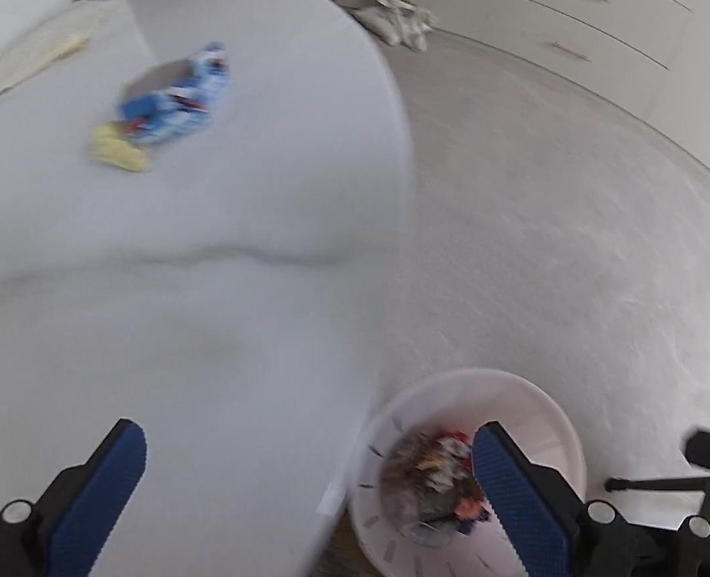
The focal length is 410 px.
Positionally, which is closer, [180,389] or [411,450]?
[180,389]

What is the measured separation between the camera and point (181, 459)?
180mm

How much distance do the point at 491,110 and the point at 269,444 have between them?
1.511 m

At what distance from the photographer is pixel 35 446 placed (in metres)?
0.181

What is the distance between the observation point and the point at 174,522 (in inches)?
6.52

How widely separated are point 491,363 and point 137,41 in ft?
3.169

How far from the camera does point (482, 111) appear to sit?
1.371 meters

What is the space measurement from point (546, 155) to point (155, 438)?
4.738 ft

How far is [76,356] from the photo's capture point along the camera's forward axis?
0.681 ft

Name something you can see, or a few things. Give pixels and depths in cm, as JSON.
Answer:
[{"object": "yellow scrap", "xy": [117, 152], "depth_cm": 25.6}, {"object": "white table", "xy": [183, 311], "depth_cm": 21.8}, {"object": "blue printed wrapper", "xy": [177, 106], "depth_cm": 25.9}]

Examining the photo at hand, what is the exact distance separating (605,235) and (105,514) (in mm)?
1373

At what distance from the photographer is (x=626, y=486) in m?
0.726

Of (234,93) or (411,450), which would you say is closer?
(234,93)

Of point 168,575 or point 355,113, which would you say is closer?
point 168,575

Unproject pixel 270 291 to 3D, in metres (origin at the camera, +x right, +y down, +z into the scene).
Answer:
(-0.046, 0.001, 0.221)

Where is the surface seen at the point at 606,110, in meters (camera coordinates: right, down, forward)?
(1.093, -0.769, 1.390)

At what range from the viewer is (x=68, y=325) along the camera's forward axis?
21.8 centimetres

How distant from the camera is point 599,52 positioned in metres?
1.234
